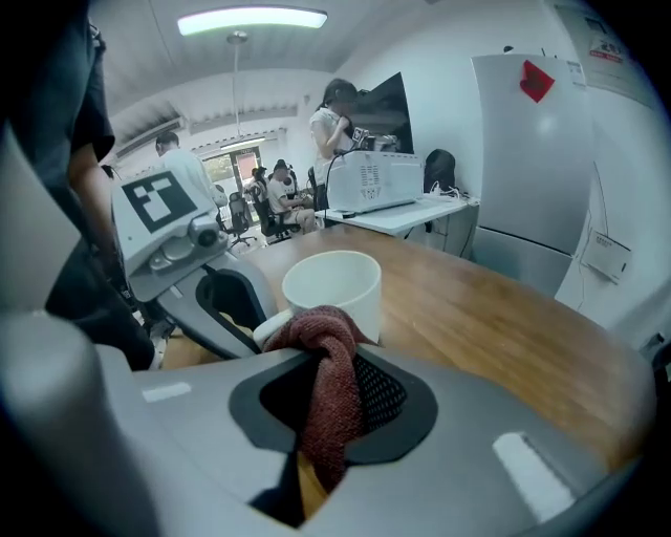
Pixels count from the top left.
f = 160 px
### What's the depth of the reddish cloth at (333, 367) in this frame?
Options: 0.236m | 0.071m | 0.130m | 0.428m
0.071m

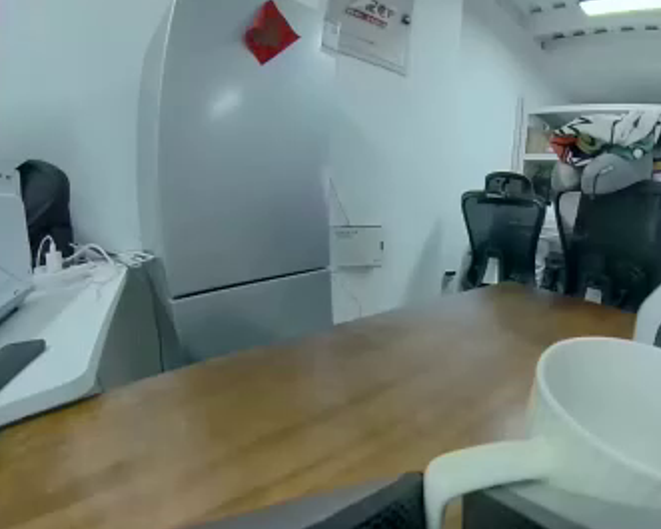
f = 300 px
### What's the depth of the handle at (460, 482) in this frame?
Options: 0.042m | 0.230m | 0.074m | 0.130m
0.074m

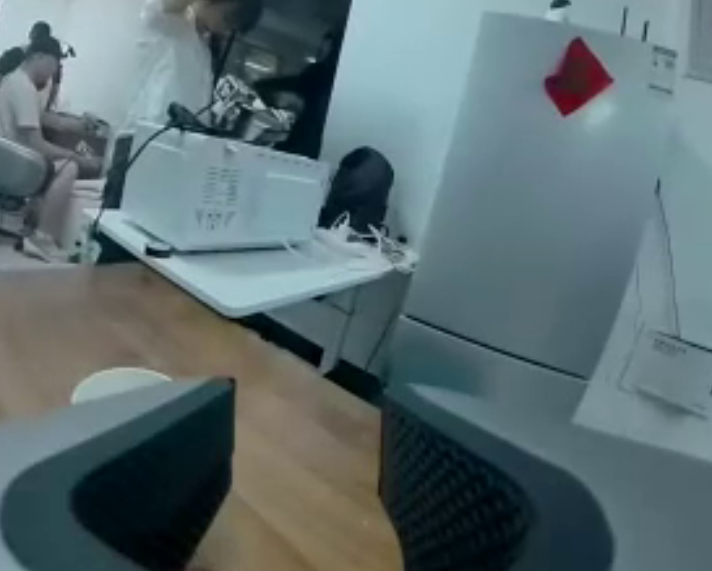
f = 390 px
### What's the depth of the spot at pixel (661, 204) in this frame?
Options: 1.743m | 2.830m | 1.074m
1.074m

